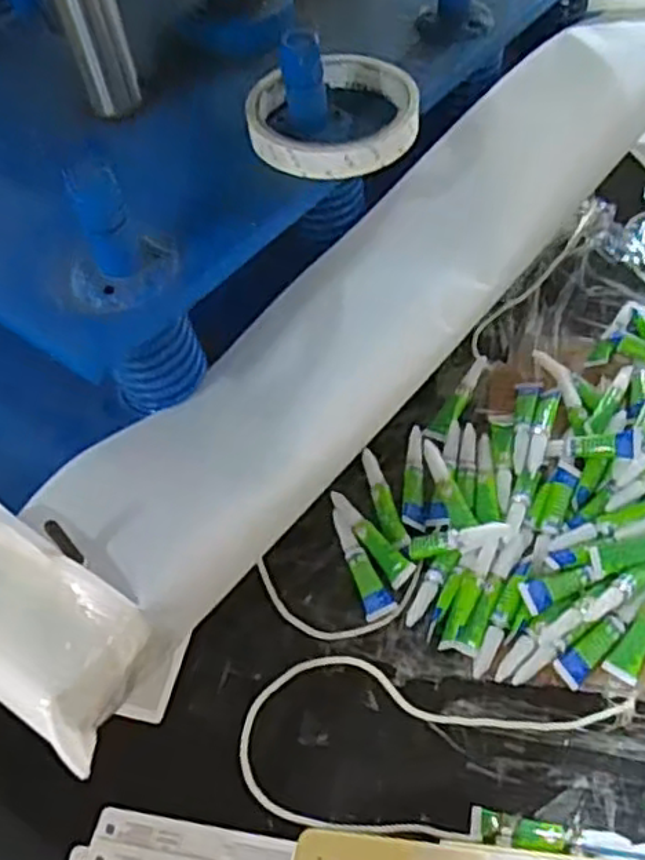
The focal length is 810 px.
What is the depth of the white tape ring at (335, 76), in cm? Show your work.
Edge pixels: (244, 114), (419, 114)
Physical size ~ 9.2 cm
Size in the image = 419 - 244 = 175 px
Depth = focal length * physical size / size in the image = 810 * 9.2 / 175 = 42.6 cm
